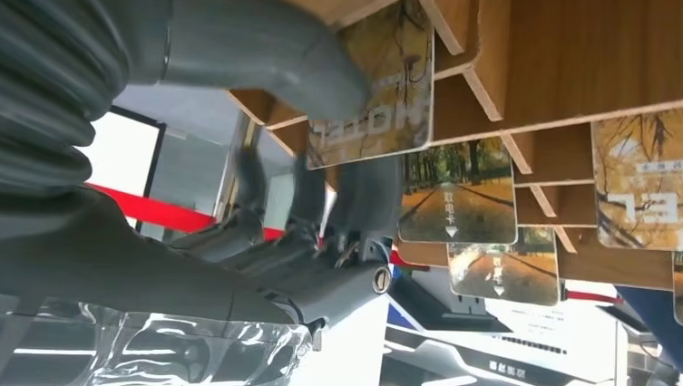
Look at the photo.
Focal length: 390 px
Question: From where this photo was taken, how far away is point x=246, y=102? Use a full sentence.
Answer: Point x=246, y=102 has a depth from the camera of 15.1 cm.

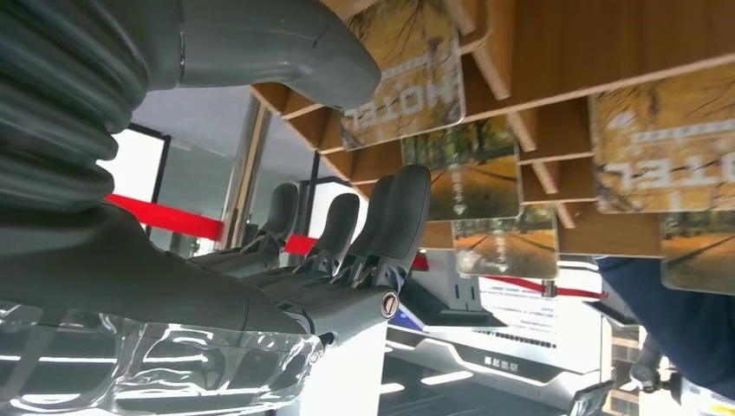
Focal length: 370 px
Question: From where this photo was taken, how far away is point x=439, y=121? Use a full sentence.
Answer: Point x=439, y=121 has a depth from the camera of 10.7 cm.

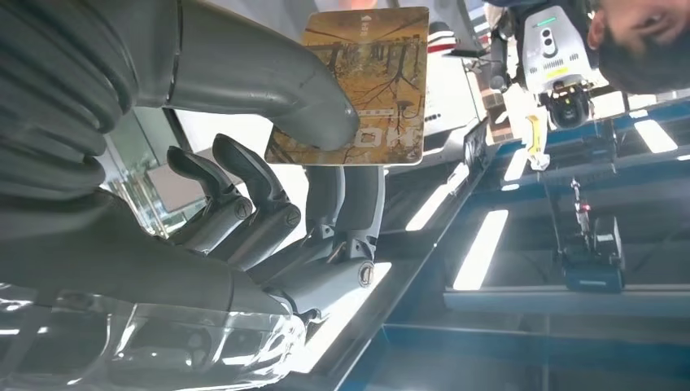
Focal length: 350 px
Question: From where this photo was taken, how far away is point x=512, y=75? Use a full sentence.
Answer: Point x=512, y=75 has a depth from the camera of 168.8 cm.

